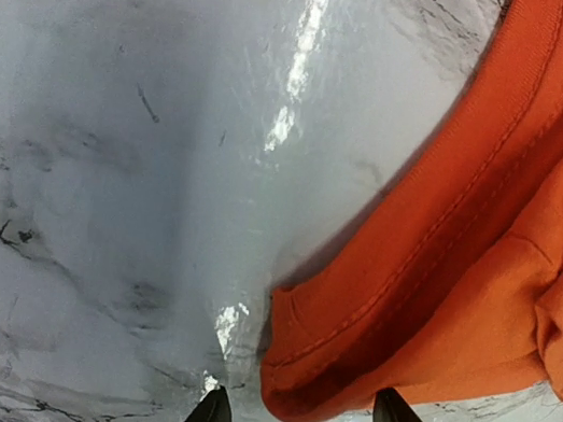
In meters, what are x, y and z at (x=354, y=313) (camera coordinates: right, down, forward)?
(0.019, 0.026, 0.089)

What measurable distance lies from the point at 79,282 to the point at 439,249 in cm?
9.3

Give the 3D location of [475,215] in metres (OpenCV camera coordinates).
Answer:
(0.051, 0.001, 0.087)

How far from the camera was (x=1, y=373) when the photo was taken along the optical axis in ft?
0.283

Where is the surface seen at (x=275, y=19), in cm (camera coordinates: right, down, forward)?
(-0.2, -3.8, 6.6)

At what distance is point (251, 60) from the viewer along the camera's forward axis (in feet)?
0.225

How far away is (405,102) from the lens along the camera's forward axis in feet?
0.253

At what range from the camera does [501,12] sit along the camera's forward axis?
0.071m

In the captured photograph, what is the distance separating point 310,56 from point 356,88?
1.2 centimetres

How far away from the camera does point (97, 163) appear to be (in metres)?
0.071

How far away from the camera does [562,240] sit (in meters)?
0.077

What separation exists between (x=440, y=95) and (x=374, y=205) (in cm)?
3.1

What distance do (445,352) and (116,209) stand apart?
3.55 inches

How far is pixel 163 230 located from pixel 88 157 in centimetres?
2.3

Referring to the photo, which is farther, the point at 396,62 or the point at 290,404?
the point at 290,404

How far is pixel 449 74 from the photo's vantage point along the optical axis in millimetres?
76

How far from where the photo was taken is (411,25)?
7.0 cm

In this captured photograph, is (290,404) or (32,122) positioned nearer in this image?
(32,122)

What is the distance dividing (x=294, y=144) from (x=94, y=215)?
48 mm

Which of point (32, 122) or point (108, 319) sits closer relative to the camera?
point (32, 122)

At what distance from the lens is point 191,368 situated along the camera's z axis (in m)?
0.096
